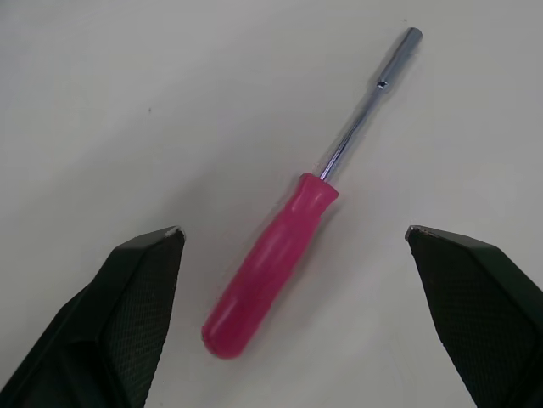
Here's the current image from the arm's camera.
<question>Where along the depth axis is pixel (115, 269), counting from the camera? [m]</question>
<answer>0.067m</answer>
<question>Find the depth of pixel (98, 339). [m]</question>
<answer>0.055m</answer>
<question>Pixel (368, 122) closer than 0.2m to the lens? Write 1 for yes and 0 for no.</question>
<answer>1</answer>
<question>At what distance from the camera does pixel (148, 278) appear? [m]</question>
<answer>0.073m</answer>
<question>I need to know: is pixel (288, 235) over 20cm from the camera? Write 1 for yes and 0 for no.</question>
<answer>0</answer>
